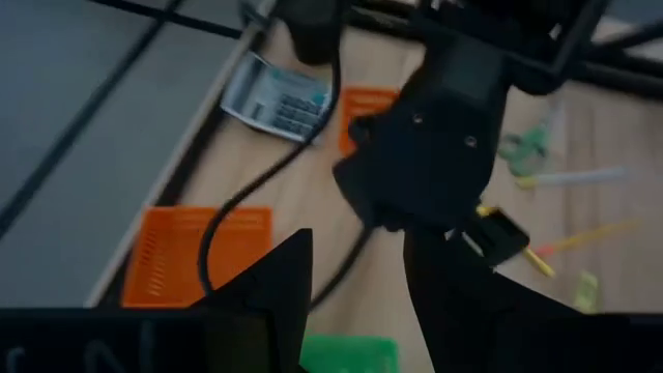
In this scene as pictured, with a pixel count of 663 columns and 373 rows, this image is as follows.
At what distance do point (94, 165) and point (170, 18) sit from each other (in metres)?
0.914

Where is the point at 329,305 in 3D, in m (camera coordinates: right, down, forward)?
(-0.005, 0.141, 0.409)

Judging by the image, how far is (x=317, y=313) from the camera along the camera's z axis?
404 mm

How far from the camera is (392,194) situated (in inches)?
7.14

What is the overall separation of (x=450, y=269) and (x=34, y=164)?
1760mm

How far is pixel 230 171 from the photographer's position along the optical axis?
481 millimetres

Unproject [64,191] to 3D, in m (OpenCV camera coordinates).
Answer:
(-1.042, 0.006, 1.285)

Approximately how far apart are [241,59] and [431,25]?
1.505 feet

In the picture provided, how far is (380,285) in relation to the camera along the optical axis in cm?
42.2

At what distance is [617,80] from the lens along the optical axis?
57.4cm

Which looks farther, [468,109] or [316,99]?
[316,99]

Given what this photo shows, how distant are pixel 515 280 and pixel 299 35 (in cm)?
46.1

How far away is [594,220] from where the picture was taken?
1.552 ft

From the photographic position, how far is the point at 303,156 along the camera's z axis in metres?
0.496

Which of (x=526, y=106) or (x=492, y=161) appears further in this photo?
(x=526, y=106)

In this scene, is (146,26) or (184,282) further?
(146,26)

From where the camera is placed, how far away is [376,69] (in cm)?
57.7

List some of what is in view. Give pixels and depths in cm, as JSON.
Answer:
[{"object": "calculator", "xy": [281, 95], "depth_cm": 51.4}]
